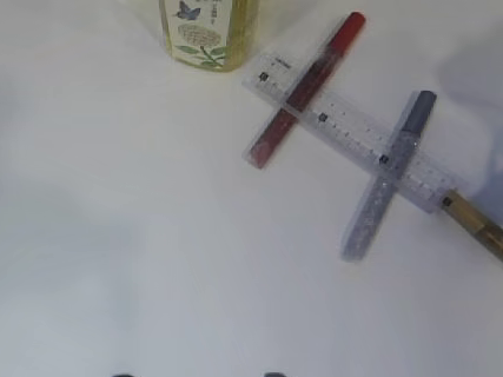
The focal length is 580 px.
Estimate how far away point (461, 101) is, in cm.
40.9
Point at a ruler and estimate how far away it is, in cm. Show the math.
Pixel: (330, 117)
Opposite edges: (340, 153), (367, 115)
Apparent span = sqrt((367 - 340)^2 + (153 - 115)^2) = 47 px
Actual span: about 3.3 cm
Depth = focal length * actual span / apparent span = 580 * 3.3 / 47 = 40.7 cm
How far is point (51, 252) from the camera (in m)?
0.41
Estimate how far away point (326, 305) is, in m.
0.39
